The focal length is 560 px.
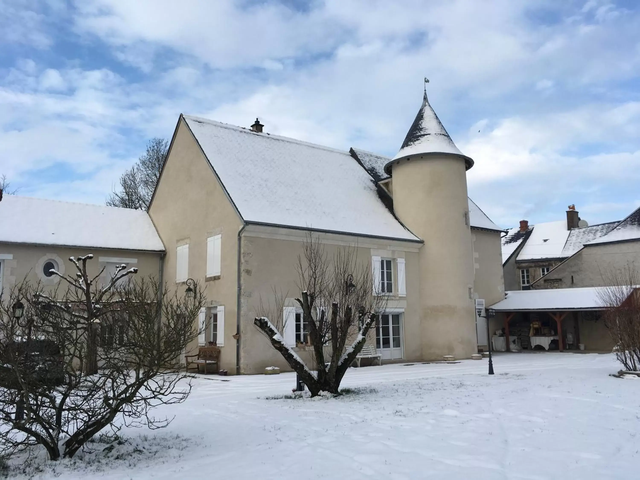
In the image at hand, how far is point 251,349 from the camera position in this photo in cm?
1558

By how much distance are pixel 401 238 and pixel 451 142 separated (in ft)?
14.8

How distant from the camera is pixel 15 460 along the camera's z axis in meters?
6.40

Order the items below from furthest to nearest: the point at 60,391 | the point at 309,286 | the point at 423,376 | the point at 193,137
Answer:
the point at 193,137 → the point at 423,376 → the point at 309,286 → the point at 60,391

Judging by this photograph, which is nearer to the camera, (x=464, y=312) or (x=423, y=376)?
(x=423, y=376)

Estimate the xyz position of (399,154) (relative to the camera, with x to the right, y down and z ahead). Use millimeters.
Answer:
(3006, -3223, 20984)

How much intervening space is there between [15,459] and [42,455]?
0.31m

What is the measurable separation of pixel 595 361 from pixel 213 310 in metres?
12.1

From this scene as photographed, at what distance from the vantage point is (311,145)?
22625mm

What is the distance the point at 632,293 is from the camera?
14.8 m

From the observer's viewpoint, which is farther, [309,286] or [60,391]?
[309,286]

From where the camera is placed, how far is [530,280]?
118 ft

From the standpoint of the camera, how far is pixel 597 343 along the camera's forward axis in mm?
22844

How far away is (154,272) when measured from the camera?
20156mm

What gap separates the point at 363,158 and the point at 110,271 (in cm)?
1128

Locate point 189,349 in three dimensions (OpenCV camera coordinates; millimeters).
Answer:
(-4280, 3589, 18234)

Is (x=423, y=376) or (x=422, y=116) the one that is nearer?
(x=423, y=376)

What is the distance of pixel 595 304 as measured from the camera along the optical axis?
69.8 ft

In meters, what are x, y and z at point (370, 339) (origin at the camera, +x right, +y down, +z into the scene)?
(1.66, 3.26, 18.30)

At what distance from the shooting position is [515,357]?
20.5 m

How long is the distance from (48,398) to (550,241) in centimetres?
3557

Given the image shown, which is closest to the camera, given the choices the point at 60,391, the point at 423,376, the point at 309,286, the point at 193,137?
the point at 60,391

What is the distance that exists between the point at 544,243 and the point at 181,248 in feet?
85.8
